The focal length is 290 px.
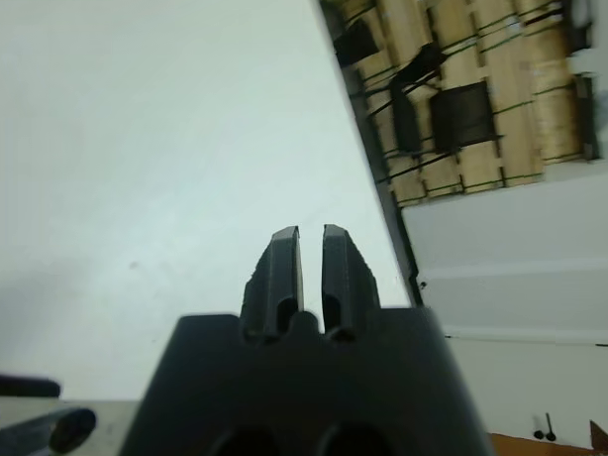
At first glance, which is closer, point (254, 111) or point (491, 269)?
point (254, 111)

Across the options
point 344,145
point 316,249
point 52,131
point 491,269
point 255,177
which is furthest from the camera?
point 491,269

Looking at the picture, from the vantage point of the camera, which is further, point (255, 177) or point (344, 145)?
point (344, 145)

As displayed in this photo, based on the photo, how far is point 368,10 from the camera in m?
2.083

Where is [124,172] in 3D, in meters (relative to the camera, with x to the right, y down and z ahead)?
(-0.117, -0.036, 0.198)

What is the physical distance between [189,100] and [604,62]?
263.9 centimetres

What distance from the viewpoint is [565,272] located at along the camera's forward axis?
2.004 meters

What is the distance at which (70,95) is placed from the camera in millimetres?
181

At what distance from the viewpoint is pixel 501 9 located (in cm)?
192.0

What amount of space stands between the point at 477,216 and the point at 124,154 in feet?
8.344

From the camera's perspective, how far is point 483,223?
7.401 feet

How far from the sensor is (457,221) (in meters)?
2.356

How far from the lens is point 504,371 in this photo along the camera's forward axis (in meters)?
2.061

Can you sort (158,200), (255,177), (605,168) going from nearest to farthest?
(158,200), (255,177), (605,168)

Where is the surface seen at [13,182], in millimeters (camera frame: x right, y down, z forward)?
(-149, -23, 152)

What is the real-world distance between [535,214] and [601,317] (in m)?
0.855

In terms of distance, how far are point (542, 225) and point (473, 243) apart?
0.458m

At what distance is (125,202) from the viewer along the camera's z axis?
19.5cm

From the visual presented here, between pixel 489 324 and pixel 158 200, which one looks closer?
pixel 158 200

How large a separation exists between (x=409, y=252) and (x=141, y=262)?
2.658 metres

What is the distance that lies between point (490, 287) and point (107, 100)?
2.739 metres

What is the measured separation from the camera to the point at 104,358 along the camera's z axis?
16.9cm

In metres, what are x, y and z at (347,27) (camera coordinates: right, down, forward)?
(0.298, -1.380, 2.095)
